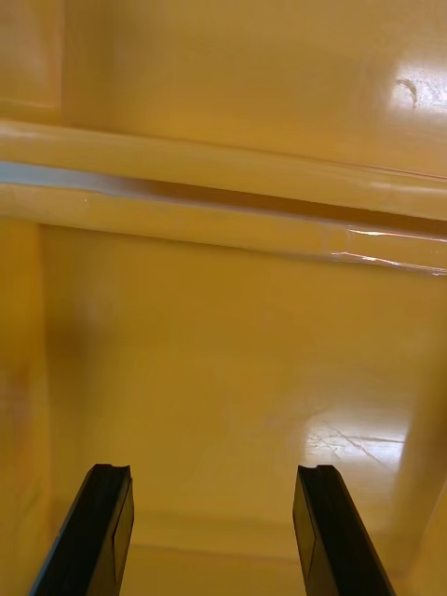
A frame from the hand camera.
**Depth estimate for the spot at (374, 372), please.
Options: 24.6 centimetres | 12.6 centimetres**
24.6 centimetres

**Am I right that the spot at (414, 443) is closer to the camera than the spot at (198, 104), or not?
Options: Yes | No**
No

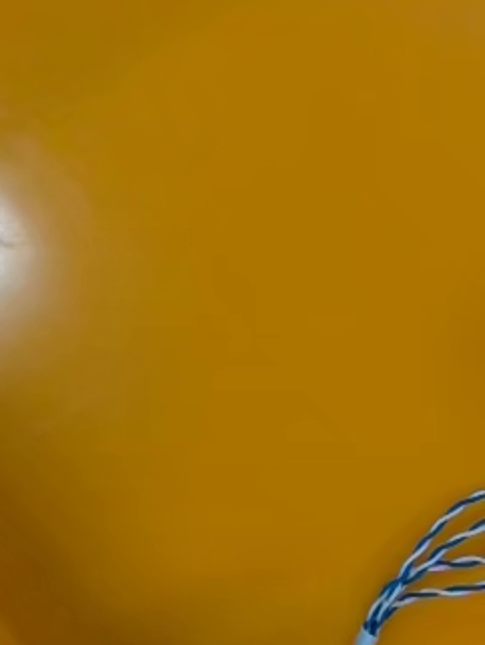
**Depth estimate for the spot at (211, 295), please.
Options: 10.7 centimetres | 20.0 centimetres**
20.0 centimetres

